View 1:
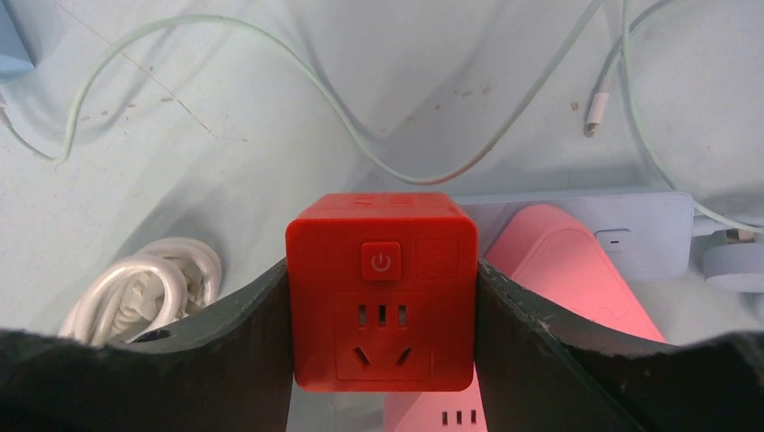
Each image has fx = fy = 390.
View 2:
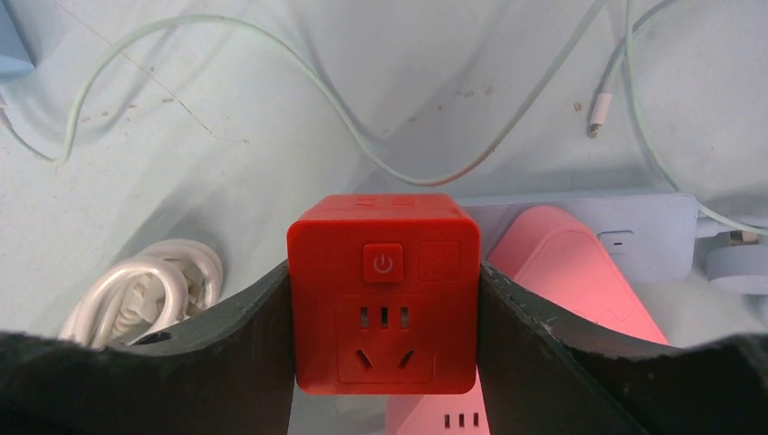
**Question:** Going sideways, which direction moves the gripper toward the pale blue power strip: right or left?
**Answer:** Left

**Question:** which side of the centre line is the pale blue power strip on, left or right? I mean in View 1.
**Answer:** Left

